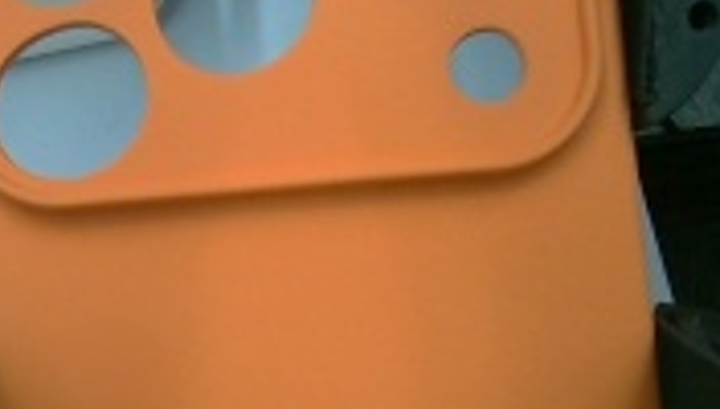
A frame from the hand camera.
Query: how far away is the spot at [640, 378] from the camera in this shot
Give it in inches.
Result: 3.5 inches
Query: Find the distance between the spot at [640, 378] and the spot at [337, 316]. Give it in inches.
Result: 1.2 inches
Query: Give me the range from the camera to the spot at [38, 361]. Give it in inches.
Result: 3.7 inches
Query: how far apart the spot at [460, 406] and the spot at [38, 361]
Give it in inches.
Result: 1.8 inches
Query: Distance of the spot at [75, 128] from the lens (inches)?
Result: 10.7 inches
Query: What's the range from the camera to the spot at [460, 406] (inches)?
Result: 3.8 inches
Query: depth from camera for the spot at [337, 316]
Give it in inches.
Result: 3.8 inches
